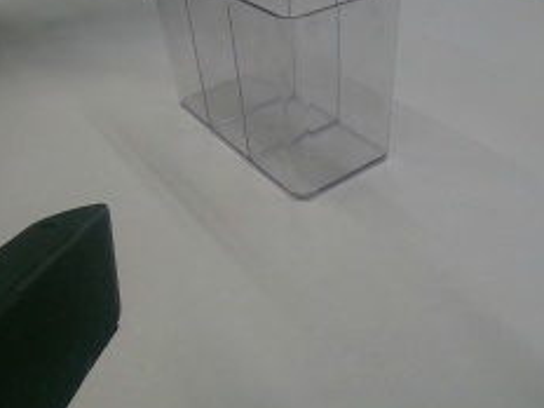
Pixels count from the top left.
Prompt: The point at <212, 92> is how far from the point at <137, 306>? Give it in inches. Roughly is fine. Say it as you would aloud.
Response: Five inches

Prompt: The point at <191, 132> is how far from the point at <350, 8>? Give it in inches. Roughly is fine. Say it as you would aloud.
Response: Five inches

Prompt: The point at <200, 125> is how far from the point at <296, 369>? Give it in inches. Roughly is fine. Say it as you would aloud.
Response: Seven inches

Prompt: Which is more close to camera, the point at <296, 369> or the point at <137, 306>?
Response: The point at <296, 369>

